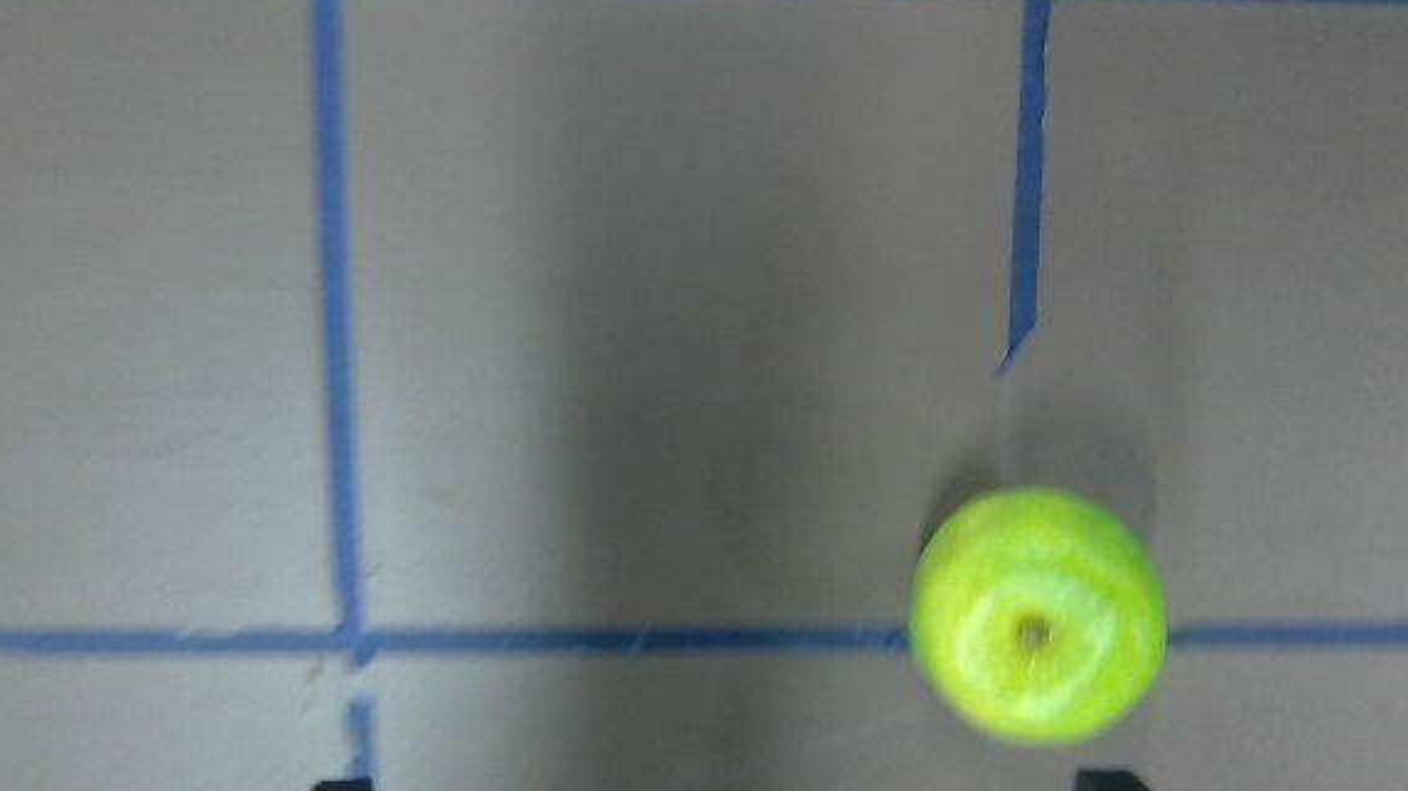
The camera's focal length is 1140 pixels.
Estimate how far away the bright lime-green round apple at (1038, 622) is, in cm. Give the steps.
True size ~ 8.3 cm
Endpoints: (1038, 490), (1038, 743)
Size in pixels = 743 - 490 = 253 px
Distance from the camera = focal length * true size / size in pixels = 1140 * 8.3 / 253 = 37.4 cm
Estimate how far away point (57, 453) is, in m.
0.405
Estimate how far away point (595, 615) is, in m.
0.417
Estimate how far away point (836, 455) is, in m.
0.413
